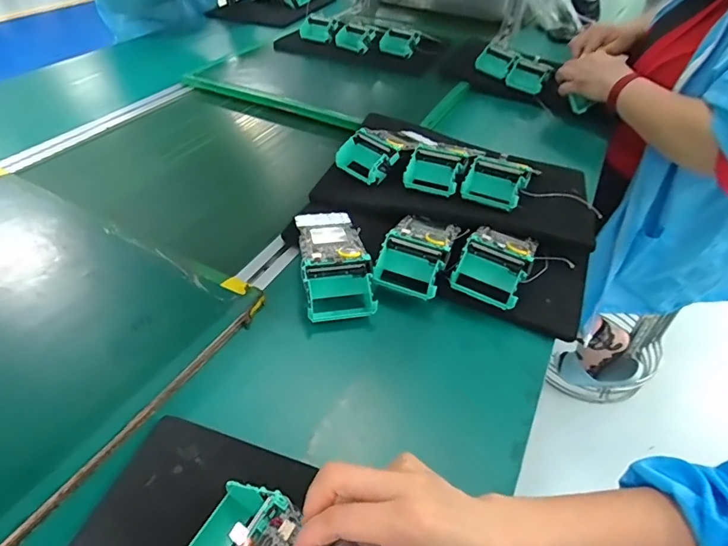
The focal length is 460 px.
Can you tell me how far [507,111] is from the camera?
2.904 ft

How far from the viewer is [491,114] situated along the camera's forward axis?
901 millimetres

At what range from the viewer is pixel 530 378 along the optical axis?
452 mm

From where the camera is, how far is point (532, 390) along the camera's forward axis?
0.436 m

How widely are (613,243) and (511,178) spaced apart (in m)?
0.463

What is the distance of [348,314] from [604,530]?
0.914ft

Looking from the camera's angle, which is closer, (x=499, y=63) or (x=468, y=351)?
(x=468, y=351)

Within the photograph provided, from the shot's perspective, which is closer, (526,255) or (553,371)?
(526,255)

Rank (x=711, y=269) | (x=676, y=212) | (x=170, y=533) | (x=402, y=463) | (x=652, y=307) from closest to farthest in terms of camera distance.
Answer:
(x=402, y=463)
(x=170, y=533)
(x=676, y=212)
(x=711, y=269)
(x=652, y=307)

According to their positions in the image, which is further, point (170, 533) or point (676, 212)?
point (676, 212)

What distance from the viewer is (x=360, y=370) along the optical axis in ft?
1.494

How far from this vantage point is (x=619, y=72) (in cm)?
81.0

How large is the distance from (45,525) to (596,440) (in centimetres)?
142.8

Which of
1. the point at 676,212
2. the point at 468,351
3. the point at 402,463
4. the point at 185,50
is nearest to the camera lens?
the point at 402,463

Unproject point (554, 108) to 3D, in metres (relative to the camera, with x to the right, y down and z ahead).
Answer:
(0.374, -0.322, 0.906)

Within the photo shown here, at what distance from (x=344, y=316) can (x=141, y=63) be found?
1.213m

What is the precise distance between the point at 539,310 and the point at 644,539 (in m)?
0.236

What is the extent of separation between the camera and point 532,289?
1.634ft

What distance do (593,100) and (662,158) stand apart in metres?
0.162

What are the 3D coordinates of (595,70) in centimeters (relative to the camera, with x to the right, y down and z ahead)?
(41.1, -36.0, 82.0)

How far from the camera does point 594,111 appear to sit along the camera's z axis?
0.864 meters

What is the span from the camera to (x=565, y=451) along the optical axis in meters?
1.384

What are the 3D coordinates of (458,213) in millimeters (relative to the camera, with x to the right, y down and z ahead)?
(118, -74, 579)
